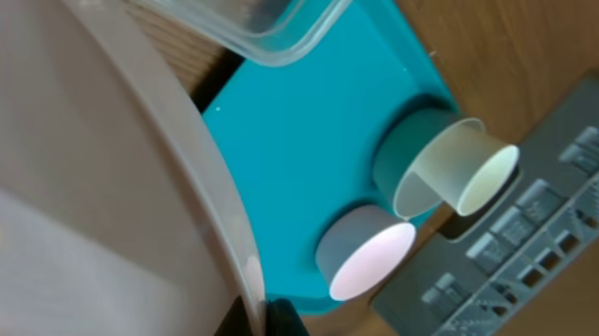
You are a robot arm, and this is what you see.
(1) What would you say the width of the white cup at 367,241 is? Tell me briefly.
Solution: Just about 100 mm.
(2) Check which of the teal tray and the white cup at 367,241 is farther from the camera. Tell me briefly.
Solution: It's the white cup.
